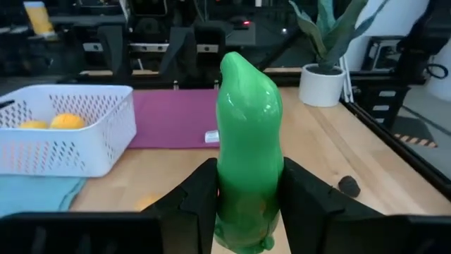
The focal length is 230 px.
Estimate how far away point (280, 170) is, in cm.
9.2
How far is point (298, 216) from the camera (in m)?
0.079
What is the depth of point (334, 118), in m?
0.471
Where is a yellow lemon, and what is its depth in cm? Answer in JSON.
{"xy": [66, 121], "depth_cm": 36.5}
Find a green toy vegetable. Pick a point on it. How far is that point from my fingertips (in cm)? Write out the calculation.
Where the fingertips would meet: at (248, 169), depth ≈ 11.0 cm
Green toy vegetable: at (249, 101), depth ≈ 8.2 cm
Forward = object depth − fingertip depth = 8.2 − 11.0 = -2.8 cm
Right of the fingertips ≈ -0.2 cm
Down from the fingertips ≈ -2.9 cm
Straight-line distance = √(forward² + right² + down²) = √((-2.8)² + (-0.2)² + (-2.9)²) = 4.0 cm
